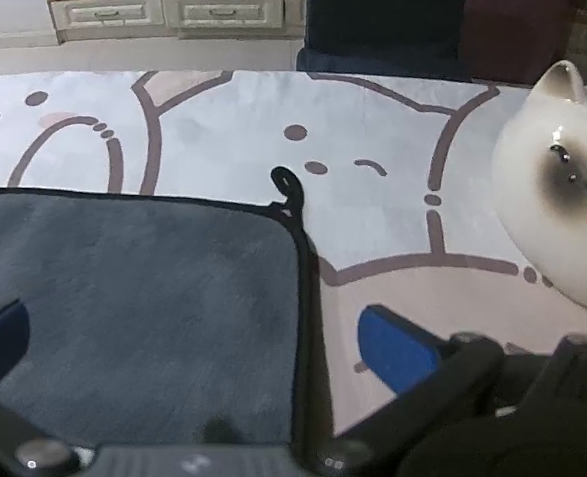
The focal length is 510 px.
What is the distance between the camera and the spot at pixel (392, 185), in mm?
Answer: Close to 392mm.
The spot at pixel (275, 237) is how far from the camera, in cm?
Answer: I'd say 34.3cm.
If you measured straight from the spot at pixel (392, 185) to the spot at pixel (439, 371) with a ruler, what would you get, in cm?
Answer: Best guess: 31.9cm.
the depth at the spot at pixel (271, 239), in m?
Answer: It's roughly 0.341m from the lens.
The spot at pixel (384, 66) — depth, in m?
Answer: Roughly 1.071m.
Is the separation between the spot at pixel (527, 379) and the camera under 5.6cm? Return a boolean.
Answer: false
